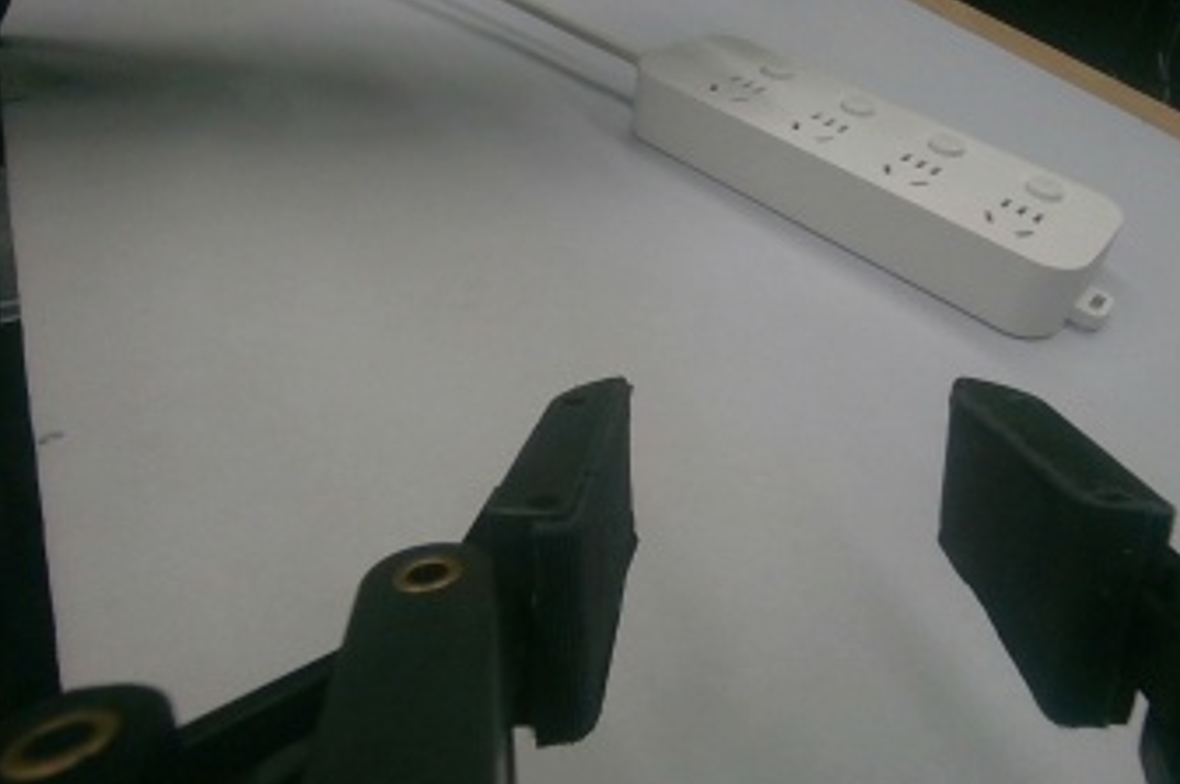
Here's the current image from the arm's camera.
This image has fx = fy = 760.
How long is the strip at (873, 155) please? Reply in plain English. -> I make the strip at (873, 155) about 19.3 centimeters.
